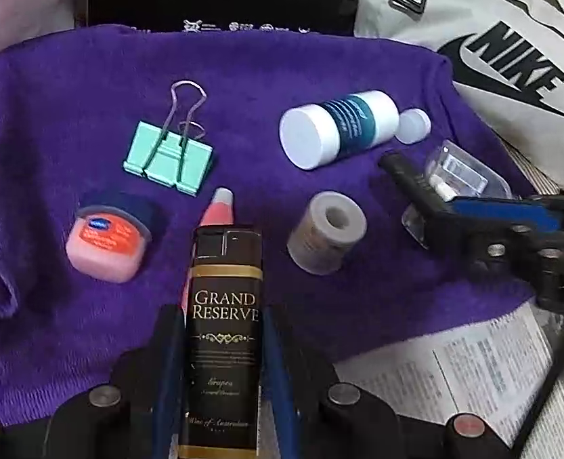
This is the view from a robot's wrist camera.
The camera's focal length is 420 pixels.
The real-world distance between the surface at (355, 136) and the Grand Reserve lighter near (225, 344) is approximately 16.1cm.
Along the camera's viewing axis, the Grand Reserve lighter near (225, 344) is 11.5cm out.
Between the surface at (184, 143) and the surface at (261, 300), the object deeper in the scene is the surface at (184, 143).
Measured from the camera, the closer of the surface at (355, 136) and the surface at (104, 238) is the surface at (104, 238).
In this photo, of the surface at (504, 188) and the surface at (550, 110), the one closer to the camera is the surface at (504, 188).
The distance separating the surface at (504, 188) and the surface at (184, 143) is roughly 20.2cm.
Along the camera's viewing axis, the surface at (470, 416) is 7.4cm out.
